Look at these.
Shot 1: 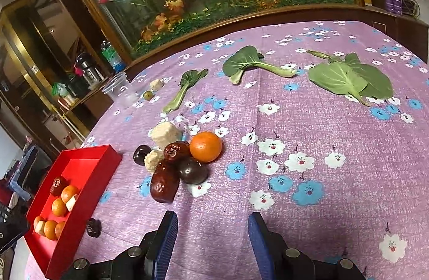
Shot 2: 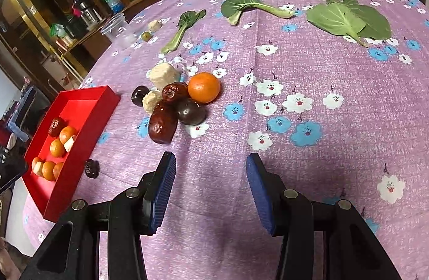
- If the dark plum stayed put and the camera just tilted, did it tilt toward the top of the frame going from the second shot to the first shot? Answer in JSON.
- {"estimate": "yes"}
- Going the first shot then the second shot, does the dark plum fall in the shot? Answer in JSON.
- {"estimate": "no"}
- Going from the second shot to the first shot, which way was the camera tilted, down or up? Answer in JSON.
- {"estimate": "up"}
